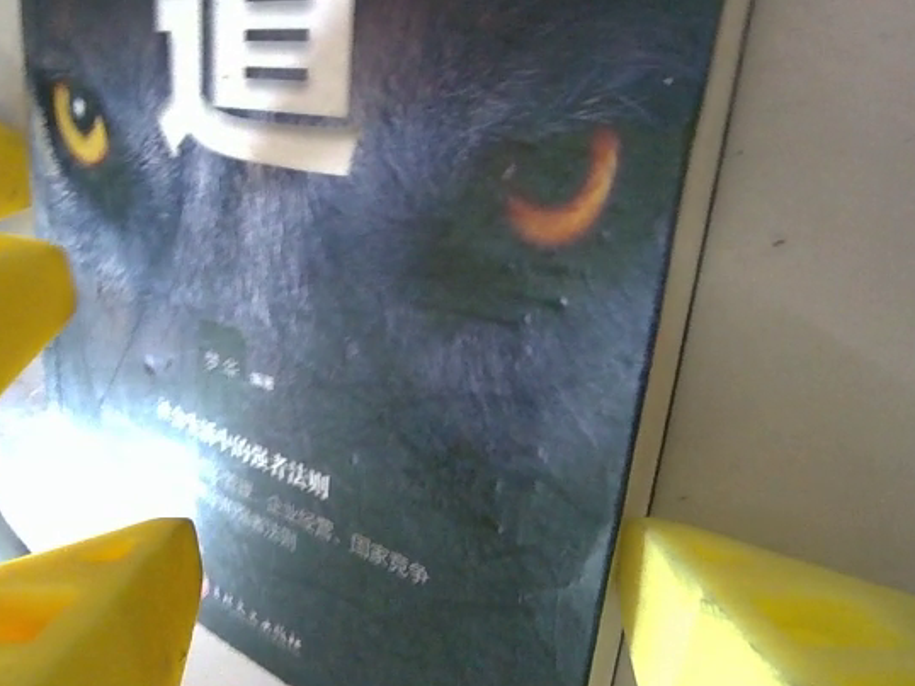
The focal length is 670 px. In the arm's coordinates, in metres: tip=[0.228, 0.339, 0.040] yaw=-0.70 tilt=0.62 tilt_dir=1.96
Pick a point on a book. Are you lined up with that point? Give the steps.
Book: at (375, 160)
Where the gripper would land if lowered vertically: (451, 516)
Error right in the picture ≈ -0.013 m
Error up in the picture ≈ 0.054 m
Picture right, in the arm's axes = (cos(yaw), sin(yaw)) = (cos(-0.70), sin(-0.70)) = (0.765, -0.644)
Picture up, in the arm's axes = (-sin(yaw), cos(yaw)) = (0.644, 0.765)
Move = error right · picture right + error up · picture up = -0.013 · (0.765, -0.644) + 0.054 · (0.644, 0.765) = (0.025, 0.050) m
Goal = tip + move = (0.228, 0.339) + (0.025, 0.050) = (0.253, 0.389) m
Distance to move = √(0.025² + 0.050²) = 0.056 m
Lined up (within 0.02 m)? 0.056 ≥ 0.02, so no
